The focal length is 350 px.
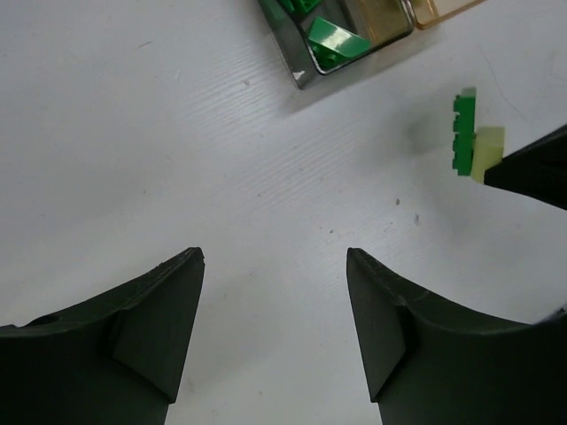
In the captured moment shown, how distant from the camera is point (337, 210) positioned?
1.033ft

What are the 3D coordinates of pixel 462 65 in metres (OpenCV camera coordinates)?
(0.167, -0.144, 0.325)

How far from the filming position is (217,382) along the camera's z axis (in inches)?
12.17

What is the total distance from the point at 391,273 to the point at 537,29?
1.228 feet

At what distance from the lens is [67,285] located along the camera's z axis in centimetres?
27.3

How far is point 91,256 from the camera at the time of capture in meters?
0.274

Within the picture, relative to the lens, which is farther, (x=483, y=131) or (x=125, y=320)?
(x=483, y=131)

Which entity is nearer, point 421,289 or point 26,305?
point 421,289

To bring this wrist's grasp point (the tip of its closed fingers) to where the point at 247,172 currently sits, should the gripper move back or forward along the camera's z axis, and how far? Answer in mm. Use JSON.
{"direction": "forward", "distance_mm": 144}

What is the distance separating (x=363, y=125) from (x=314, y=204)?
0.277ft

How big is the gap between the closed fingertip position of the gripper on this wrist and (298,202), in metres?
0.160

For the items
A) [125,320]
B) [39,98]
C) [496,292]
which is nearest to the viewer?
[125,320]

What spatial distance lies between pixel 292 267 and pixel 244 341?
7.9cm

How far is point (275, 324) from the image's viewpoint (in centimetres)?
31.4

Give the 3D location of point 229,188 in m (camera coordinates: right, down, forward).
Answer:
(-0.047, -0.025, 0.291)

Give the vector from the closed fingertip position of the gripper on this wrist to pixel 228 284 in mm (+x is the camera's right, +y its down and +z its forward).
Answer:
(-44, 42, 151)

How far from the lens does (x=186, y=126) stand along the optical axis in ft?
0.913

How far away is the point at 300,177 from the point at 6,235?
234mm

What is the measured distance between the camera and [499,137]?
264 mm

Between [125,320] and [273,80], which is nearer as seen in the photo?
[125,320]

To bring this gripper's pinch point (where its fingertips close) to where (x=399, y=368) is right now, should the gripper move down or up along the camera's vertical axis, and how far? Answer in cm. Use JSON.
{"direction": "down", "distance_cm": 2.0}

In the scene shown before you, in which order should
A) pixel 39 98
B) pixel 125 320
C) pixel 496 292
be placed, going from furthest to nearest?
1. pixel 496 292
2. pixel 39 98
3. pixel 125 320

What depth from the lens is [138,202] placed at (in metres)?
0.277

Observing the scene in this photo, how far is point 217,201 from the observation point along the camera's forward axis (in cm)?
29.0

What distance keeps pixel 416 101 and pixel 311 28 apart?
0.123 meters

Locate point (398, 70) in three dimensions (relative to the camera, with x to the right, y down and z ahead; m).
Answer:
(0.102, -0.133, 0.312)

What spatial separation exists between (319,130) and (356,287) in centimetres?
20.1
